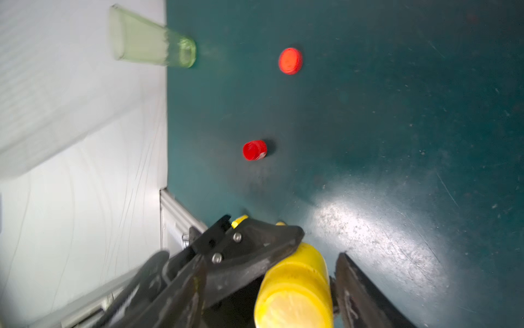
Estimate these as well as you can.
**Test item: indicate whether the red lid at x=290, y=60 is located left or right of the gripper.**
right

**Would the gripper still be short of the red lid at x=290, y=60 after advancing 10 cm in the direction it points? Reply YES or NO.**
YES

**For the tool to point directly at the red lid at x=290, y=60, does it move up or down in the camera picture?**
up

